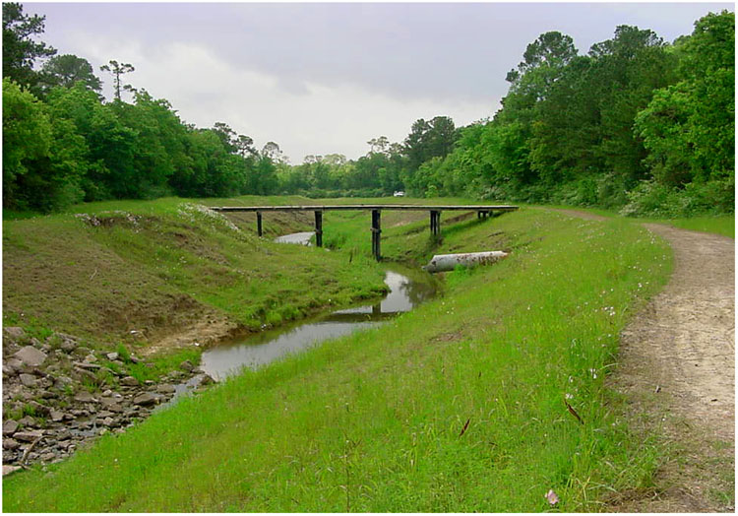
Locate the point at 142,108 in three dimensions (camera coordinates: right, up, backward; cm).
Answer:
(-2475, 1626, -5584)

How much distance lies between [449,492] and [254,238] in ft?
109

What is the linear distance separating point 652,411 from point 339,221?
70495mm

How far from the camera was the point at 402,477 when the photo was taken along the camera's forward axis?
516cm

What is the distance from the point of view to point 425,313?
642 inches

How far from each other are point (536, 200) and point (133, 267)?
41373 mm

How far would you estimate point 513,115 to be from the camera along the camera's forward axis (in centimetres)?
6184

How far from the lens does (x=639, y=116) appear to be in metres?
30.9

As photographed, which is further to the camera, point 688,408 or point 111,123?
point 111,123

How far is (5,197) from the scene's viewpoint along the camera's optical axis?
26.7 m

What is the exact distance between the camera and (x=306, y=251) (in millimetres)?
35750

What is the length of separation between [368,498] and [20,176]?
30.6m

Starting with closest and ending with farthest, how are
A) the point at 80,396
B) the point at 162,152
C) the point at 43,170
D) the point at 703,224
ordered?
the point at 80,396 < the point at 703,224 < the point at 43,170 < the point at 162,152

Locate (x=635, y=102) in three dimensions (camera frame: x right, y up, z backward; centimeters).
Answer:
(1778, 1035, -3419)

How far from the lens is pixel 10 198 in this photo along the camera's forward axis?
88.5 ft

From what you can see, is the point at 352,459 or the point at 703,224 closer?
the point at 352,459

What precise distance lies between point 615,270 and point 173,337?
14962 mm

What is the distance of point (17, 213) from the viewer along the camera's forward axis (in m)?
26.5

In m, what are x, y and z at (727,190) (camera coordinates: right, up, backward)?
(17.58, 3.30, -25.09)

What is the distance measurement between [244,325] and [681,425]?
1805 centimetres

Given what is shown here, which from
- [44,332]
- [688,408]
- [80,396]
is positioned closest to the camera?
[688,408]

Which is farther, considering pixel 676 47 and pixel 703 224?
pixel 676 47

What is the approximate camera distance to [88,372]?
46.6 feet
